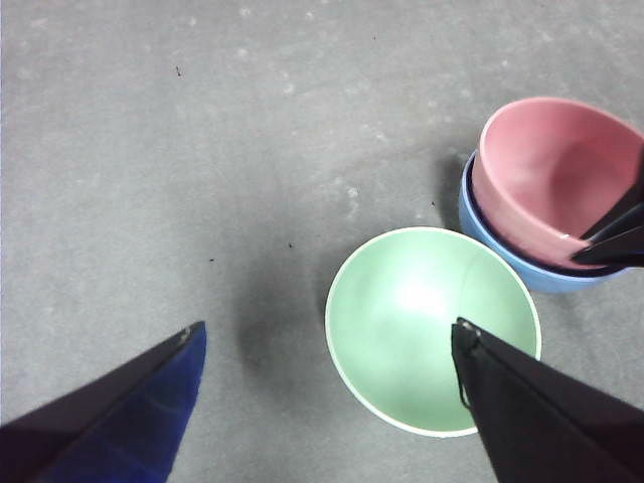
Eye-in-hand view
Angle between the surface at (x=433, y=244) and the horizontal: 68 deg
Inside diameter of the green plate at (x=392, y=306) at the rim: 14 centimeters
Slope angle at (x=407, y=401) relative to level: 55 deg
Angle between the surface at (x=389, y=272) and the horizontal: 59 deg
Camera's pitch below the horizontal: 63 deg
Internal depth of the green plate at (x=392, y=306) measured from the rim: 7 centimeters
